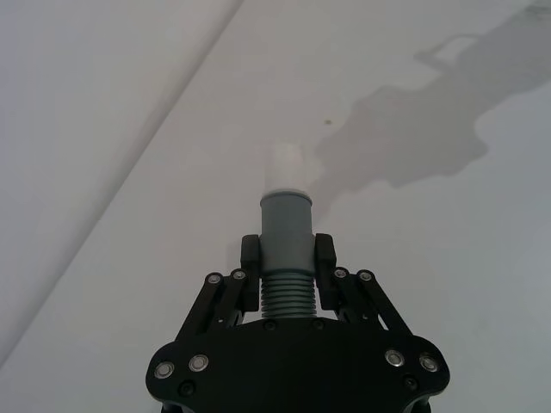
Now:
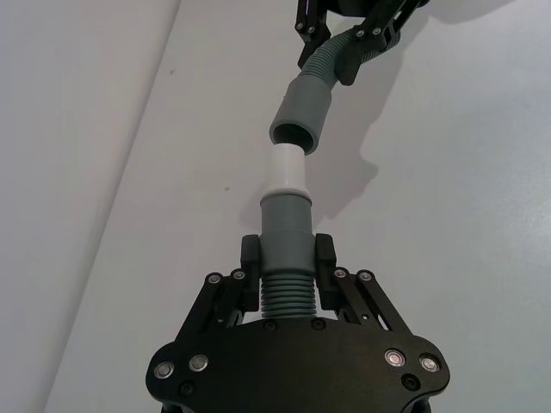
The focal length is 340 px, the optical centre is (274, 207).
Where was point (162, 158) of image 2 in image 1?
[264, 60]
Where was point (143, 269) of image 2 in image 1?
[208, 186]
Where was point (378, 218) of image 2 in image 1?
[542, 235]
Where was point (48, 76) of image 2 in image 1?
out of view
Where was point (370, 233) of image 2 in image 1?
[524, 250]
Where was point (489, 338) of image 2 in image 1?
out of view
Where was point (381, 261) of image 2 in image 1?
[532, 294]
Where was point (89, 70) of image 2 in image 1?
out of view
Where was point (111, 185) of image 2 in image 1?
[195, 74]
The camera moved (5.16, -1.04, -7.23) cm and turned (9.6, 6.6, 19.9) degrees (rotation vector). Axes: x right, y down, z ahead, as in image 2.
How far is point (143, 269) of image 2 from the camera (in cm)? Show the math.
Same point in image 1: (208, 186)
Lens distortion: small
Corrected for the turn = (208, 186) rotated by (-9.6, -6.6, -19.9) degrees = (173, 274)
Shift in x = 173 - 143 = 30 px
Pixels from centre = 173 - 274 = -101 px
Depth = (focal length * move right - pixels from centre * move ahead) / shift = (340 * 5.16 - (-101) * (-7.23)) / 30 = (1754.4 - 730.23) / 30 = 1024.17 / 30 = 34.1 cm
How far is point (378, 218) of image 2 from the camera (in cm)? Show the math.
Same point in image 1: (542, 235)
Lens distortion: small
Corrected for the turn = (542, 235) rotated by (-9.6, -6.6, -19.9) degrees = (489, 207)
Shift in x = 489 - 378 = 111 px
Pixels from centre = 489 - 274 = 215 px
Depth = (focal length * move right - pixels from centre * move ahead) / shift = (340 * 5.16 - 215 * (-7.23)) / 111 = (1754.4 - (-1554.45)) / 111 = 3308.85 / 111 = 29.8 cm
